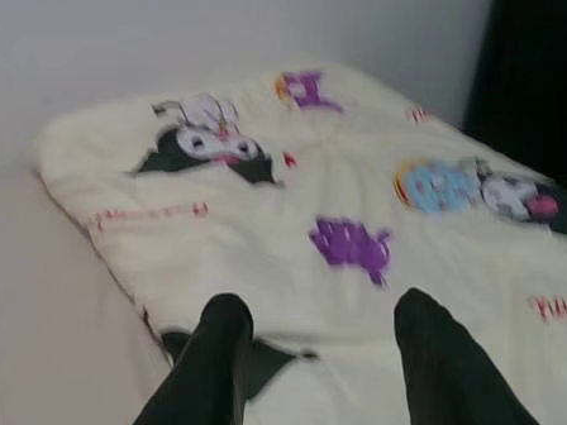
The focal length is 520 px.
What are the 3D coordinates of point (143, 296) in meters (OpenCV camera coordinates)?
(-0.143, 0.087, 0.526)

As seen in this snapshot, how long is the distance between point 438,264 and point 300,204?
0.183m

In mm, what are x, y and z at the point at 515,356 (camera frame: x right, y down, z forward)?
(220, 136, 482)

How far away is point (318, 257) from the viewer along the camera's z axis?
578mm

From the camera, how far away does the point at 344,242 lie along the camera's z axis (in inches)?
23.77

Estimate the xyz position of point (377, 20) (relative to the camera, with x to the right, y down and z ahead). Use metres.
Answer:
(0.182, -0.369, 1.009)

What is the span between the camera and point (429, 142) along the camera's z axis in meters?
0.817

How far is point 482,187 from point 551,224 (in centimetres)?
10.3

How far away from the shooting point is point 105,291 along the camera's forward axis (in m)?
0.580

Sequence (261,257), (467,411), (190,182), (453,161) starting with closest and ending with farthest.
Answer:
(467,411) → (261,257) → (190,182) → (453,161)

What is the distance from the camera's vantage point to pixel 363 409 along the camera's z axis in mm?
420

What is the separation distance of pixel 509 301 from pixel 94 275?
46.5 centimetres

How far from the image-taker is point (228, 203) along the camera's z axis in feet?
2.087

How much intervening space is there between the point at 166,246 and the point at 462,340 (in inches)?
19.98

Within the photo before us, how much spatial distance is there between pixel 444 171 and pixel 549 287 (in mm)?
244

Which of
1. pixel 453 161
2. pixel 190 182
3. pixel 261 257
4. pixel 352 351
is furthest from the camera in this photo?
pixel 453 161

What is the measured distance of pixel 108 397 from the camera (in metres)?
0.473

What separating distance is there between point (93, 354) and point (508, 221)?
51.4 cm

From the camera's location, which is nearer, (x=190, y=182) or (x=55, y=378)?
(x=55, y=378)

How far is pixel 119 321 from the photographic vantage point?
0.545 meters

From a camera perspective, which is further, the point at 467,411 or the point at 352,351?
the point at 352,351

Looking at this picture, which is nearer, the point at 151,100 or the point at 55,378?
the point at 55,378

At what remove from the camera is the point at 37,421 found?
453mm
